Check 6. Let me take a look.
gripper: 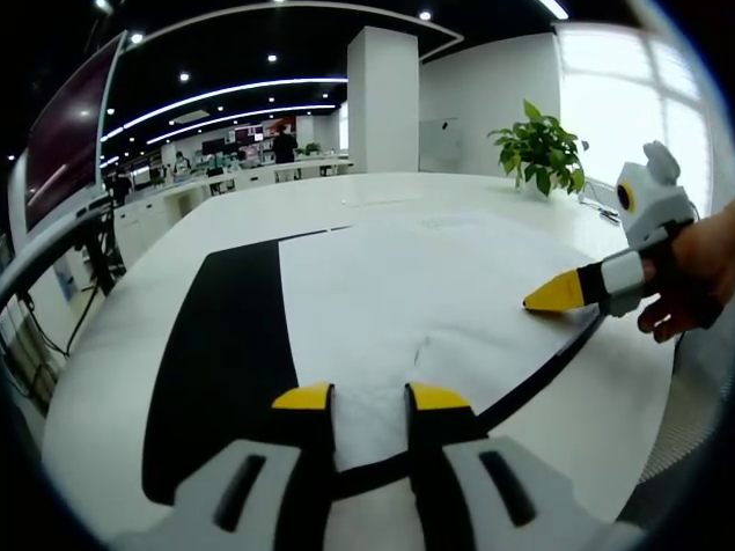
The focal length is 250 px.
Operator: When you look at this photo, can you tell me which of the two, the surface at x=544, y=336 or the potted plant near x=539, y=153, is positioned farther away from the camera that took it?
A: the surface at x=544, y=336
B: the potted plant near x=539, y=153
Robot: B
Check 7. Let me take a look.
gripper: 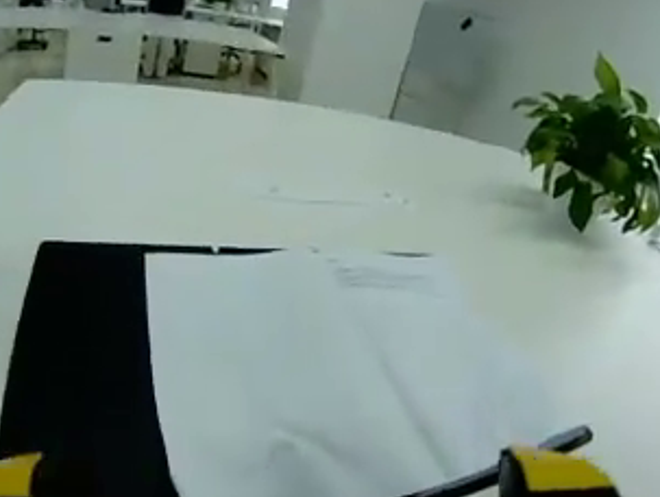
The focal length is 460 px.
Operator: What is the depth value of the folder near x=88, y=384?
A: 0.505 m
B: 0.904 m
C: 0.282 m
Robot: C
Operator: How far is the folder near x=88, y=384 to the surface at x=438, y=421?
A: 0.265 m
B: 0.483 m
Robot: A
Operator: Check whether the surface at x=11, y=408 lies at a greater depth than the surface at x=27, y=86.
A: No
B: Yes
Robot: A
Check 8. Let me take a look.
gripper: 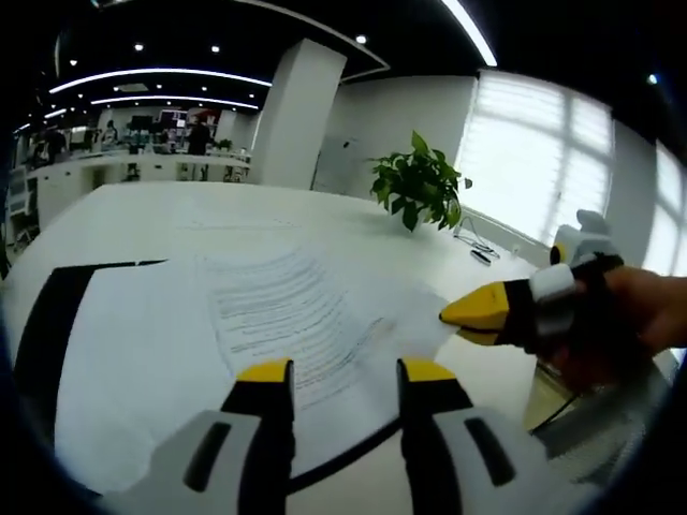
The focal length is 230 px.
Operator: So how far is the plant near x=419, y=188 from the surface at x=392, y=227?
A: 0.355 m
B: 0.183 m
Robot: B
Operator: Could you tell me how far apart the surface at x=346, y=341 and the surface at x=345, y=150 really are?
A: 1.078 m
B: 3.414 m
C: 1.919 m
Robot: B
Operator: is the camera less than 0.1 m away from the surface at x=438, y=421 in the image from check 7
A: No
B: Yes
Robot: A
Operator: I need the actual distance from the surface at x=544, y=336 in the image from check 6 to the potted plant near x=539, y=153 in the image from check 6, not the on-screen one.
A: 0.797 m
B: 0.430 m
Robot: A
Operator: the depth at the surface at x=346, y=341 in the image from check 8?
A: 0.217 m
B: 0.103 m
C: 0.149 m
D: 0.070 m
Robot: A
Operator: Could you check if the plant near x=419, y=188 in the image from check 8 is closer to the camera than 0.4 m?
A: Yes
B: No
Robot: B
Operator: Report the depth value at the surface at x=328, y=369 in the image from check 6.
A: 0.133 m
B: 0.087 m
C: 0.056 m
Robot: A
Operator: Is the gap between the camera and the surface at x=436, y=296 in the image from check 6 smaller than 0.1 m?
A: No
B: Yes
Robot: A
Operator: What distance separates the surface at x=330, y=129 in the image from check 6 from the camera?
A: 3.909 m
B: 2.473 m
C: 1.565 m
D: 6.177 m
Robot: D
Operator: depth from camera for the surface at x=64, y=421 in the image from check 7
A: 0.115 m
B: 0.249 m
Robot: B
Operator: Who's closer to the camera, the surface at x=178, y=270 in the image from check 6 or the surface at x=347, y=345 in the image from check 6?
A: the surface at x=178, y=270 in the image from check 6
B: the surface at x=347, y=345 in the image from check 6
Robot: B
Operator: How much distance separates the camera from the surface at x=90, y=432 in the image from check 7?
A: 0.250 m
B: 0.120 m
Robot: A
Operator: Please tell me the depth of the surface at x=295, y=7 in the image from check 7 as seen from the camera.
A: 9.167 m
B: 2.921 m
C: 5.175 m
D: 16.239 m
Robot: B
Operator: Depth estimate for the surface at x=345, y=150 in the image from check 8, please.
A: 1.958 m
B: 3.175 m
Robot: B
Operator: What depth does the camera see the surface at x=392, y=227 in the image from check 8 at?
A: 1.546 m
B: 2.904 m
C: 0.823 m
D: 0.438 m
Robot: C
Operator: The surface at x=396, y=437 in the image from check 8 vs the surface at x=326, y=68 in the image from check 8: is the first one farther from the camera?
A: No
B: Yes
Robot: A
